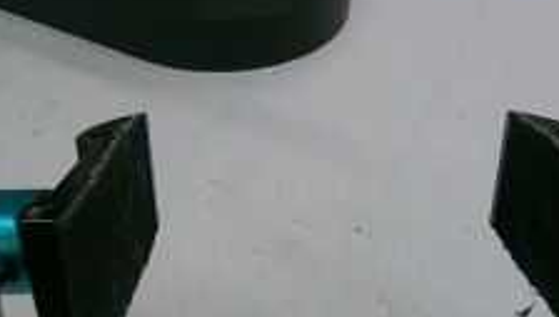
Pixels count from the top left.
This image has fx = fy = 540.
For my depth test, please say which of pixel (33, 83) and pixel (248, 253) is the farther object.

Pixel (33, 83)

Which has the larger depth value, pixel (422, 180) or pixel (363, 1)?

Pixel (363, 1)

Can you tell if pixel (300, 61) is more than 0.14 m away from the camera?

Yes

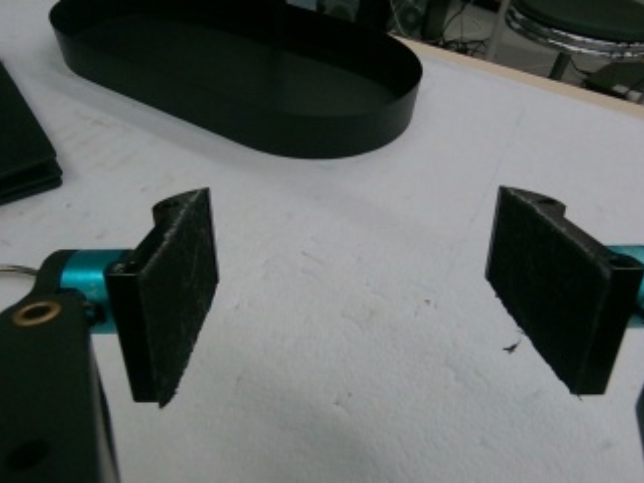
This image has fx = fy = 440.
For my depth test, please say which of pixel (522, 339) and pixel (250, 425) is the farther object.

Pixel (522, 339)

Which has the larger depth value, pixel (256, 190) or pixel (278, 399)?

Pixel (256, 190)

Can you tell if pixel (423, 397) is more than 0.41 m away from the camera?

No

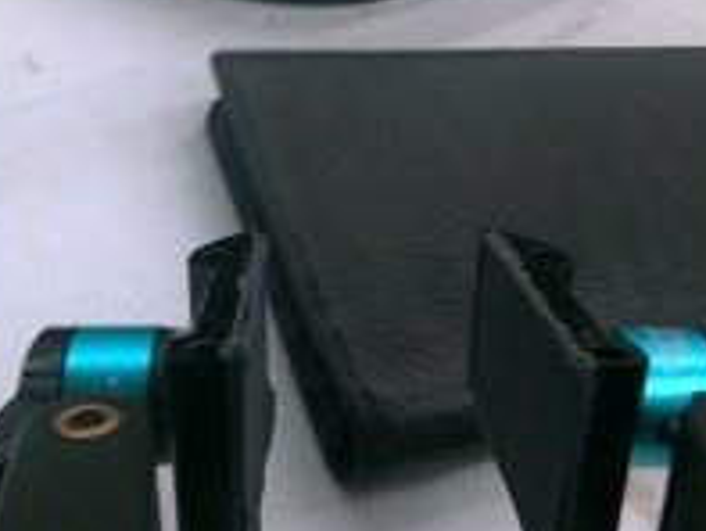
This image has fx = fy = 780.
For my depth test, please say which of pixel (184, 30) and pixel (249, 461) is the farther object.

Pixel (184, 30)

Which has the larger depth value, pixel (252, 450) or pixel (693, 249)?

Pixel (693, 249)

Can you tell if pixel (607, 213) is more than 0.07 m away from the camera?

Yes

